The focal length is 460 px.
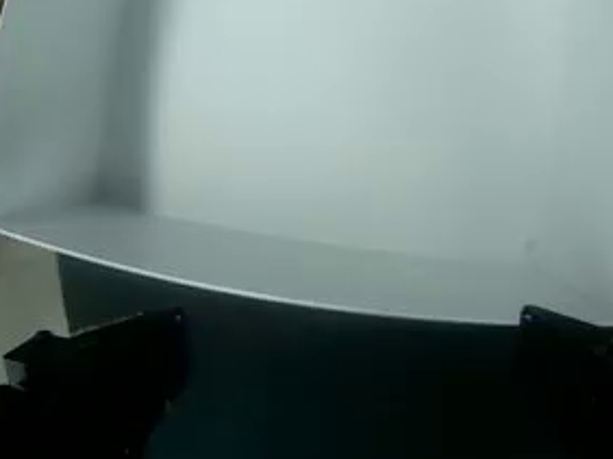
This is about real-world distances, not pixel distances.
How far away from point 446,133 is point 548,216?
0.103 m

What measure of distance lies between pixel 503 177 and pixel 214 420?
1.061ft

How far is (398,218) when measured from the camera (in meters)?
0.339

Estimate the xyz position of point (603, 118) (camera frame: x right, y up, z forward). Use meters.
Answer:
(0.189, 0.065, 0.242)

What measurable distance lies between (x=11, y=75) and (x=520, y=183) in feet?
1.198

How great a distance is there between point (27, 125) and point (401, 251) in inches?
11.08

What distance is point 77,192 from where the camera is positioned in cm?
33.4

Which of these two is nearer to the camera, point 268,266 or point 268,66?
point 268,266

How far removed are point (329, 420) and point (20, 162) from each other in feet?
1.027

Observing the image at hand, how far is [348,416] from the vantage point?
37.5 cm

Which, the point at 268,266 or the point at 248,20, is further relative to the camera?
the point at 248,20

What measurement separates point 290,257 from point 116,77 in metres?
0.208

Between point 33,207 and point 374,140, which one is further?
point 374,140

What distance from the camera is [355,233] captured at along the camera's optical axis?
0.344 metres

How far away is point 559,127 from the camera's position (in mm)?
307

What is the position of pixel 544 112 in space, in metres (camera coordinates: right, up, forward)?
(0.185, 0.087, 0.314)

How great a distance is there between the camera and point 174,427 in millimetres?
396

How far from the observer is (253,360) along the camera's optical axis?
0.373 metres

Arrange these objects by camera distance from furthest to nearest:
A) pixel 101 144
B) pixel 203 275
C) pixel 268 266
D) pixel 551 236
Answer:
pixel 101 144 > pixel 551 236 > pixel 268 266 > pixel 203 275

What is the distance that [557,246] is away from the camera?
11.73 inches

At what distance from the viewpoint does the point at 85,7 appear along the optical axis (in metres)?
0.281

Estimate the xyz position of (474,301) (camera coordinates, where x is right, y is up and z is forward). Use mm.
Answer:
(92, -42, 243)

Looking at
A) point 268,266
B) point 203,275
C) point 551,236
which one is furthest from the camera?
point 551,236
